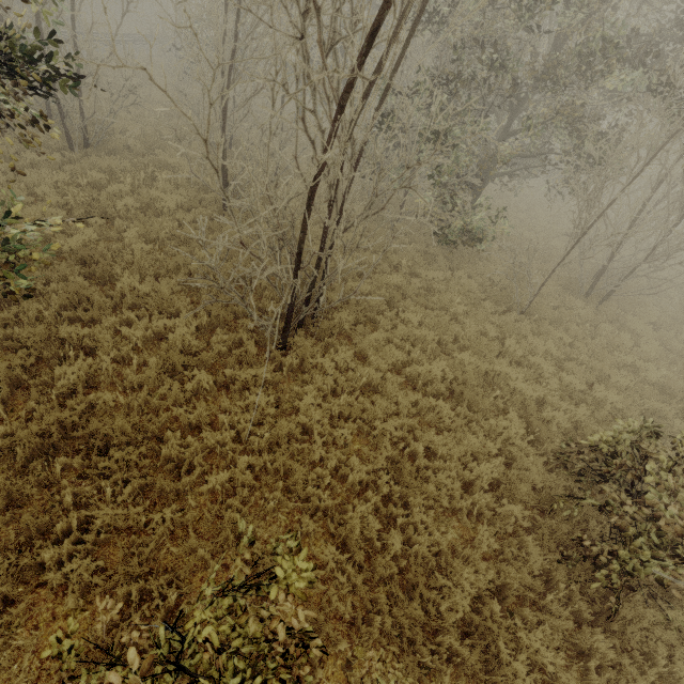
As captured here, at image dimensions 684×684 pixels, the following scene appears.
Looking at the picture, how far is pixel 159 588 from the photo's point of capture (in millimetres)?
3750

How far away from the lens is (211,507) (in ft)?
15.3

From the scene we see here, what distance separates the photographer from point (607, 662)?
14.7 ft

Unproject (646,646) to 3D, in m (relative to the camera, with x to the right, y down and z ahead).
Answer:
(4.14, 4.14, 4.65)

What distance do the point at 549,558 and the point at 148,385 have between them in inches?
277

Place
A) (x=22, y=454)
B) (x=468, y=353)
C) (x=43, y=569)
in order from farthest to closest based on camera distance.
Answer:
(x=468, y=353), (x=22, y=454), (x=43, y=569)

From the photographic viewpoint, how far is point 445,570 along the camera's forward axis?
4.65 m

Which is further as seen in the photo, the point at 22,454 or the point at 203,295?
the point at 203,295

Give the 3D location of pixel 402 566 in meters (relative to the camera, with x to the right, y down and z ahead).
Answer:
(0.86, 3.19, 4.86)

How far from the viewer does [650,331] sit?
11.6 m

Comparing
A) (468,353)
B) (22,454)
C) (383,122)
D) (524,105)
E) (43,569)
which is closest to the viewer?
(43,569)

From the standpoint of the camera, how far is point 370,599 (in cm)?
430

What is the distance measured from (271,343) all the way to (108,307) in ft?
11.0

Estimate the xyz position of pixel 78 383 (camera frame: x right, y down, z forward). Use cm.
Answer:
(-409, 64, 530)

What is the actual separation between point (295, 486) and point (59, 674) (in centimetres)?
291

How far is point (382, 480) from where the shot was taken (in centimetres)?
531

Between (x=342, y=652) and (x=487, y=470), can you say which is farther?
(x=487, y=470)

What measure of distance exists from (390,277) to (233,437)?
601cm

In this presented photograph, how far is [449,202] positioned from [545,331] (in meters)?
4.92

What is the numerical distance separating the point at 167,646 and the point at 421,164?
5.65 metres

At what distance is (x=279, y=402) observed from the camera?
20.7ft

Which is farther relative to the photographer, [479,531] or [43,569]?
[479,531]

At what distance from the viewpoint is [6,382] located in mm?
5098
